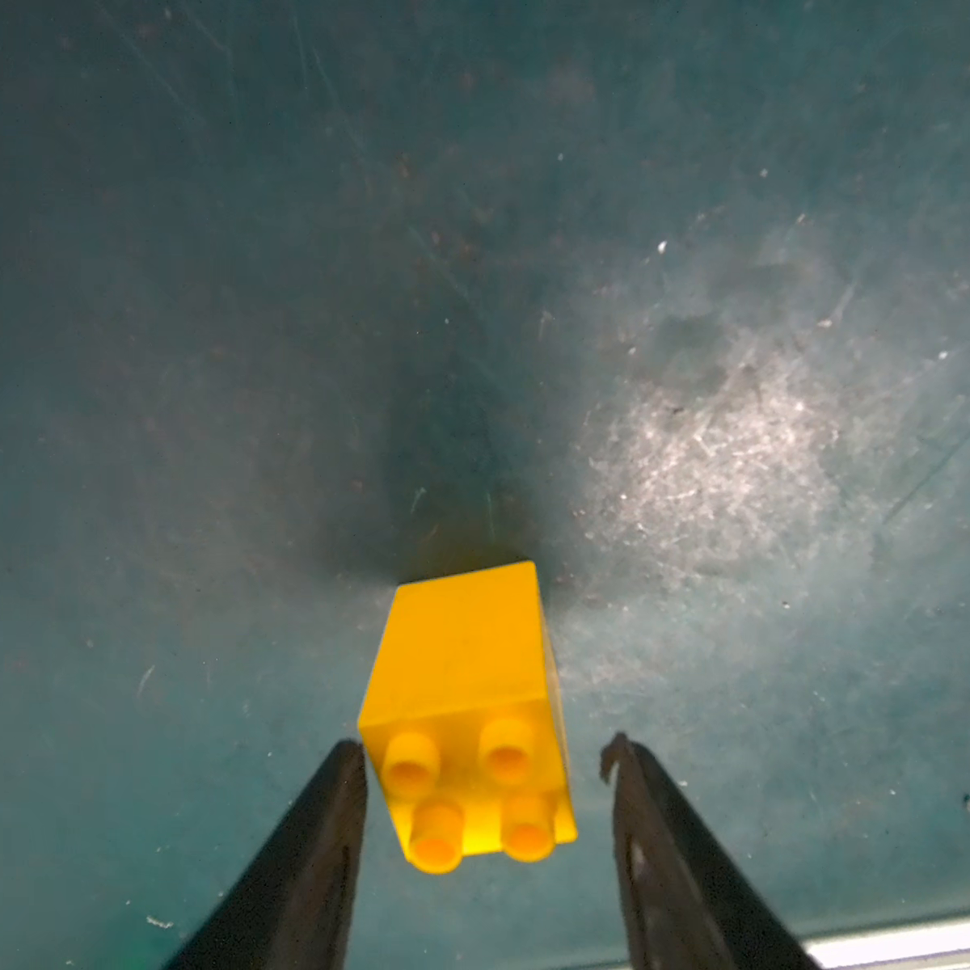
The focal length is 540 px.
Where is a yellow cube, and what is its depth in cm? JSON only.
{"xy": [459, 715], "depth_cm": 8.4}
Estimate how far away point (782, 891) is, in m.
0.150
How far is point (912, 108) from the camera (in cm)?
8.7
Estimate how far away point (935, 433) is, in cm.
10.5
